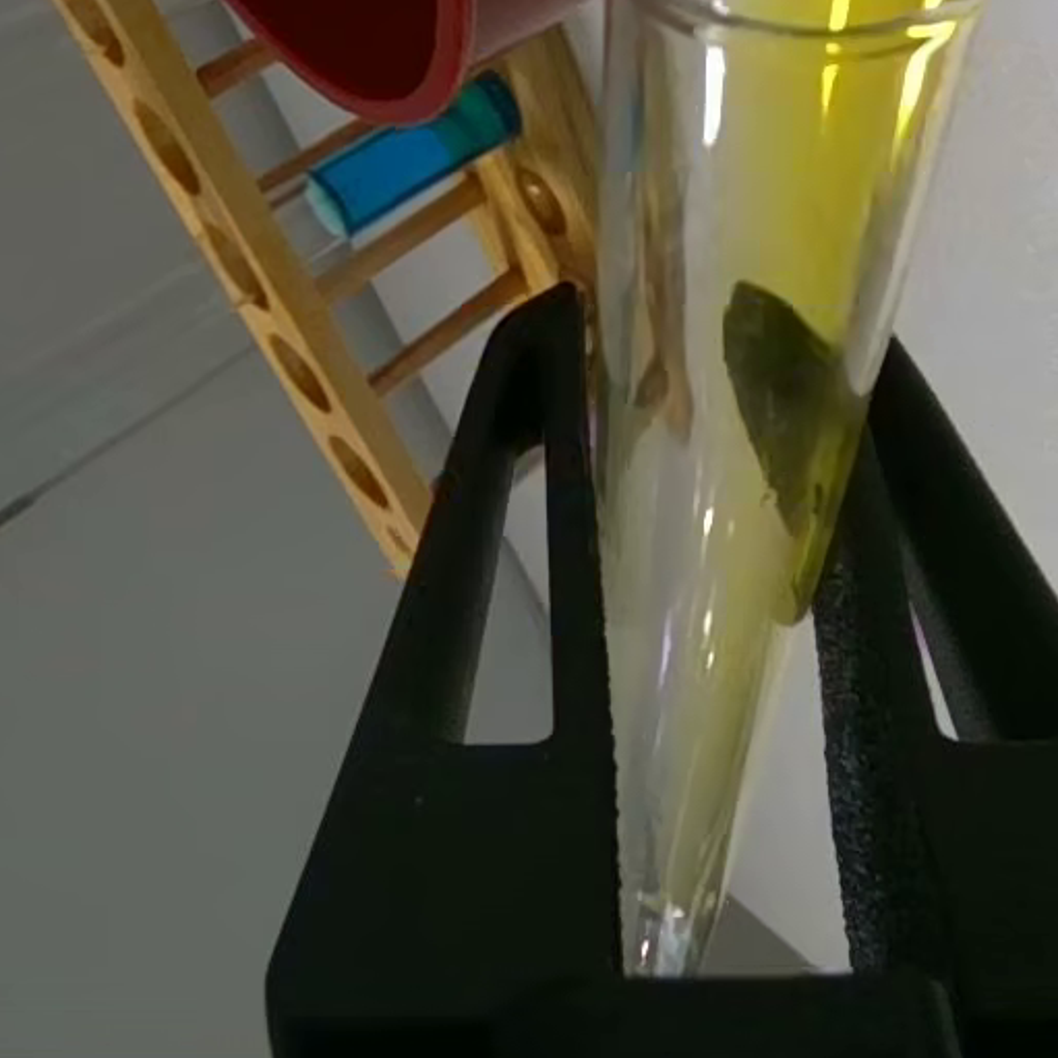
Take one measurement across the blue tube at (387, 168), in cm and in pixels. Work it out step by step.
Real span ≈ 5.3 cm
Opposite edges: (315, 214), (509, 92)
Apparent span = sqrt((509 - 315)^2 + (214 - 92)^2) = 229 px
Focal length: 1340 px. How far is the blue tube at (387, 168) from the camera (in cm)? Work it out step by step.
Depth = focal length * real span / apparent span = 1340 * 5.3 / 229 = 31.0 cm
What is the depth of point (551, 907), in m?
0.072
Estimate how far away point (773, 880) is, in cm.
62.0
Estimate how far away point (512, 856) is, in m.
0.075
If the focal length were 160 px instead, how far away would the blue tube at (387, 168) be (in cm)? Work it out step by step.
Depth = focal length * real span / apparent span = 160 * 5.3 / 229 = 3.7 cm
